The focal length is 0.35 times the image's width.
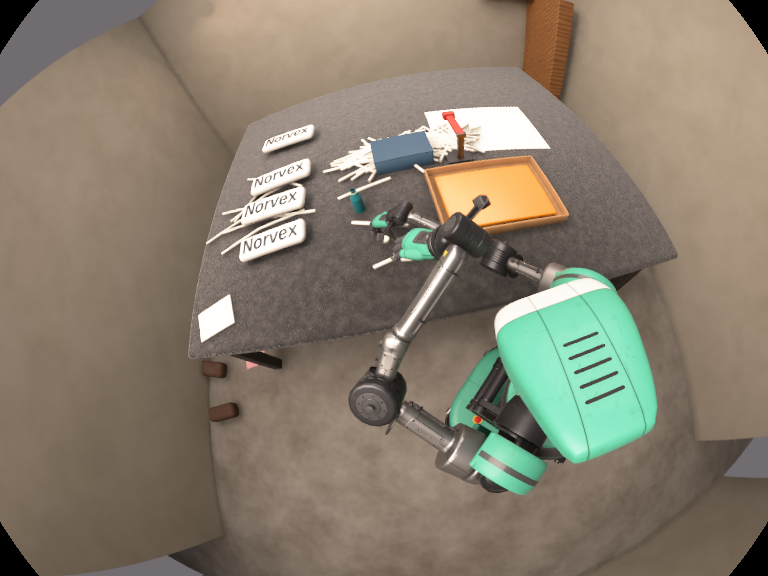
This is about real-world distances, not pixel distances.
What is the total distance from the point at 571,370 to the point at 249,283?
118.5 centimetres

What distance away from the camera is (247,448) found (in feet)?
4.825

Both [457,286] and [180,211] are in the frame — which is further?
[180,211]

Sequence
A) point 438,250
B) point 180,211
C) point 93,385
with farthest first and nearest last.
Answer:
point 180,211, point 93,385, point 438,250

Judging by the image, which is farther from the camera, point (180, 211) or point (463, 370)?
point (180, 211)

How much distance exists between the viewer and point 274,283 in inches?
42.32

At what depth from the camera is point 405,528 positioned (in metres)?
1.120

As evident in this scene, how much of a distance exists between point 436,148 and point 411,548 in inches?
87.44

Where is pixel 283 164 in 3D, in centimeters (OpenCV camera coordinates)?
(-60.3, -74.1, 143.4)

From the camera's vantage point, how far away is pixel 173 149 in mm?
1584

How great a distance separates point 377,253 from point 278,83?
2.209 m

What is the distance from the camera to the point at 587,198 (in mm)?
959

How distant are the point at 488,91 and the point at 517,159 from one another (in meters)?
0.846

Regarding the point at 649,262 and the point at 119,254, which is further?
the point at 119,254

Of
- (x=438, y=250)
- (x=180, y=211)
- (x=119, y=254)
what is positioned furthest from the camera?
(x=180, y=211)

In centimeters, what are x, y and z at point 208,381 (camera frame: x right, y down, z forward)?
(-136.6, 72.8, 171.7)

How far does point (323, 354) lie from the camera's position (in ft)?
5.457

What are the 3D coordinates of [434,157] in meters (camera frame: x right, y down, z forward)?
(0.248, -0.640, 1.208)

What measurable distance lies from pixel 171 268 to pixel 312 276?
1384mm

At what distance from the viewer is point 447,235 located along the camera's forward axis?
0.393 meters

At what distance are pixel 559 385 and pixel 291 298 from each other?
0.961 m

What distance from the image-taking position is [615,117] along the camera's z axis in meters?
1.286

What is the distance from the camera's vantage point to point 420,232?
1.729 feet
